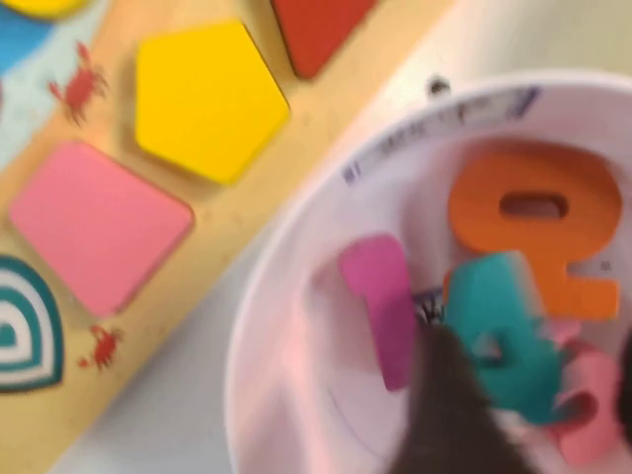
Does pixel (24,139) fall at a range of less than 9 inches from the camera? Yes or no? yes
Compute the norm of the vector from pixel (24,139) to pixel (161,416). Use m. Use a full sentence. The distance separating pixel (24,139) and pixel (161,416) is roughly 0.077 metres.
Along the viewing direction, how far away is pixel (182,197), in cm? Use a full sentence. The z-distance from the camera to pixel (182,197) is 14.7 centimetres.
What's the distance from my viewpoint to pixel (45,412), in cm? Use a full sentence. The distance from the camera to pixel (45,412) is 15.5 centimetres.
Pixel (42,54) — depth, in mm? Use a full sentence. The distance between the lens and pixel (42,54) is 141 millimetres.
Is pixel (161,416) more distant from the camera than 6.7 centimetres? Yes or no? yes
